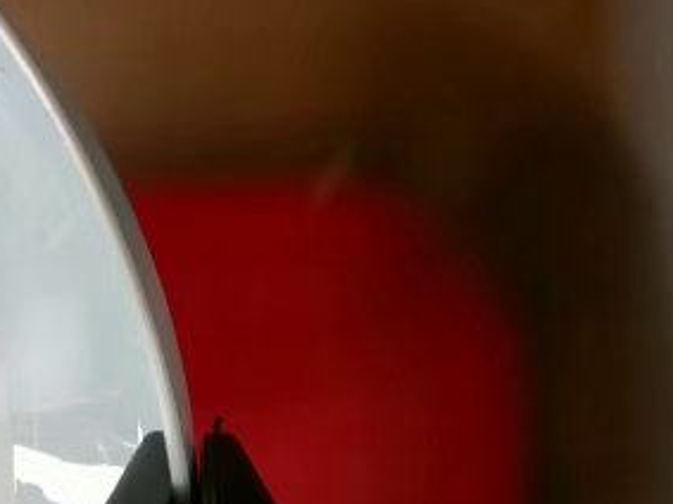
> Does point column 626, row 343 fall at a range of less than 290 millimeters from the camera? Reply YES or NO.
YES
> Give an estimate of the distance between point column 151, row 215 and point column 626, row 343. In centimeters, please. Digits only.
13.0
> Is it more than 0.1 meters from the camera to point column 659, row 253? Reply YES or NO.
YES
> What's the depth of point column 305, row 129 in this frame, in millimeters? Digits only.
221
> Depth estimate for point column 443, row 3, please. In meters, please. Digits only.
0.220
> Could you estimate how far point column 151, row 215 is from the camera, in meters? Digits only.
0.224
